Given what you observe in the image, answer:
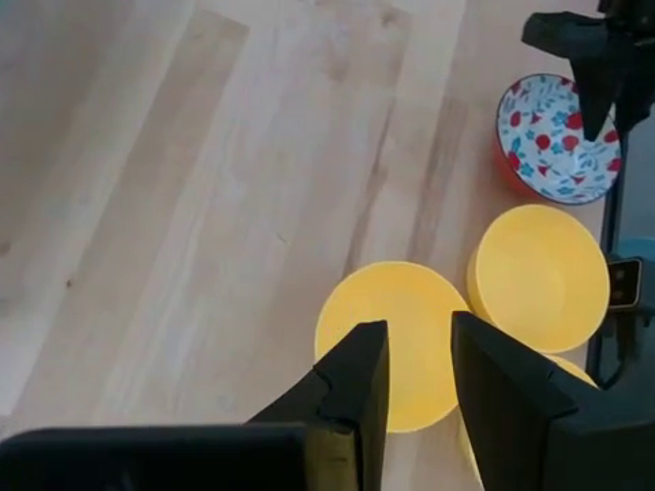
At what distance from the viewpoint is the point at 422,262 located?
366mm

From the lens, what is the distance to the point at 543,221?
1.134 feet

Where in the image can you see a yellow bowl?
[392,340]

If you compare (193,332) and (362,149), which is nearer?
(193,332)

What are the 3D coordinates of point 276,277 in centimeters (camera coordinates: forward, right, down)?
(34.6, -3.8, 2.5)

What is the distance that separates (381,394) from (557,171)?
0.38 meters

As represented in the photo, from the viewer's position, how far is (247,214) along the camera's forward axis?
356mm

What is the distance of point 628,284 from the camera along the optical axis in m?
0.34

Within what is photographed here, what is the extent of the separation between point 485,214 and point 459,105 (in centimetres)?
10.8

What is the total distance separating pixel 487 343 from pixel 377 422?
0.03 m

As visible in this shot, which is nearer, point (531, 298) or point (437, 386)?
point (437, 386)

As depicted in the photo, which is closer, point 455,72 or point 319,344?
point 319,344

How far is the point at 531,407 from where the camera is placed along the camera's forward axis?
60 millimetres

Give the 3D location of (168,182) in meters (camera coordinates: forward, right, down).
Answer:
(0.354, -0.121, -0.049)

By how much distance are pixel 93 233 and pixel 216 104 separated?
5.42 inches

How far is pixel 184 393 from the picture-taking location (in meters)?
0.32

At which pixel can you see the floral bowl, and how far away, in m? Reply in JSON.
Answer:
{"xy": [556, 137], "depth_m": 0.390}

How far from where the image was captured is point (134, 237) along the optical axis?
0.34 metres

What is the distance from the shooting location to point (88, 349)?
31.8cm
